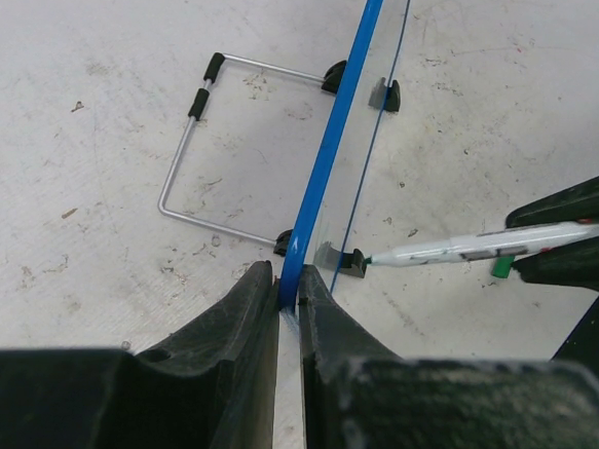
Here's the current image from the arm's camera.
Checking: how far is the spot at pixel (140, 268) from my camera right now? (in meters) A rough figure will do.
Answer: Around 0.33 meters.
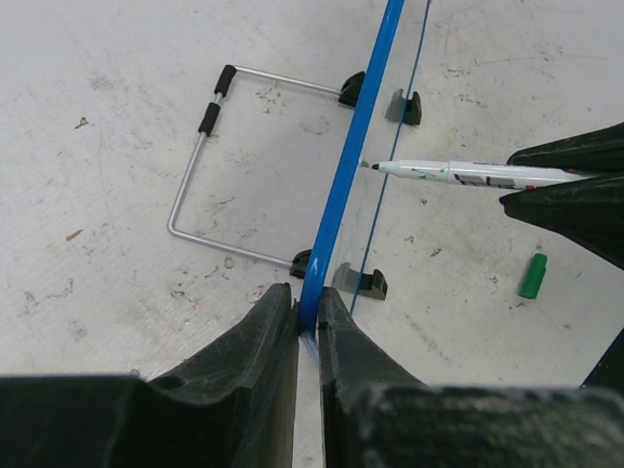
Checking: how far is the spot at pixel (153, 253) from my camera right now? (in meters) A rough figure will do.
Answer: Around 0.34 meters.
